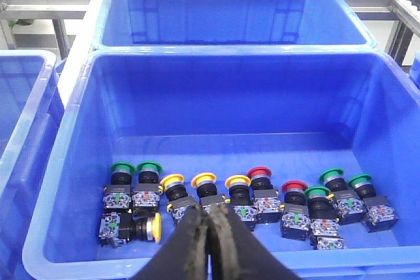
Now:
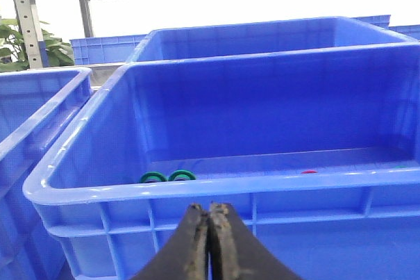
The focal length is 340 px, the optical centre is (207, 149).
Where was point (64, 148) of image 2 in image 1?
[50, 202]
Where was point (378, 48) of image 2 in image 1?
[338, 54]
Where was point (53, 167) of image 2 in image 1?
[44, 232]
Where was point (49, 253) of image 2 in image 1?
hidden
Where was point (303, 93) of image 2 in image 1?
[265, 87]
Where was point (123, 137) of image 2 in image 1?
[94, 138]
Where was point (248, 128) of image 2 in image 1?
[212, 113]
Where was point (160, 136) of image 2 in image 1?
[128, 116]
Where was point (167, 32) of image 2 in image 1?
out of view
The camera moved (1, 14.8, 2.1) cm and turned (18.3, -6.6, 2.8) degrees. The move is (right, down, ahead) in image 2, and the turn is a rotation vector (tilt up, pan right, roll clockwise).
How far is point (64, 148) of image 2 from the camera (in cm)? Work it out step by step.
In image 1: (50, 202)
Lens distortion: small
Without the rotation = (50, 202) rotated by (-18.3, 6.6, -2.8) degrees = (87, 325)
Disparity in y = 325 − 148 = 177 px
Pixels from centre = 325 − 149 = 176 px
Depth = (focal length × move down − pixels from centre × move ahead) / disparity = (340 × 14.8 − 176 × 2.1) / 177 = (5032 − 369.6) / 177 = 4662.4 / 177 = 26.3 cm
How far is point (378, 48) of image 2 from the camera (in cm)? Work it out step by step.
In image 1: (338, 54)
Lens distortion: small
Without the rotation = (338, 54) rotated by (-18.3, 6.6, -2.8) degrees = (377, 156)
Disparity in y = 156 − 48 = 108 px
Pixels from centre = 156 − 149 = 7 px
Depth = (focal length × move down − pixels from centre × move ahead) / disparity = (340 × 14.8 − 7 × 2.1) / 108 = (5032 − 14.7) / 108 = 5017.3 / 108 = 46.5 cm
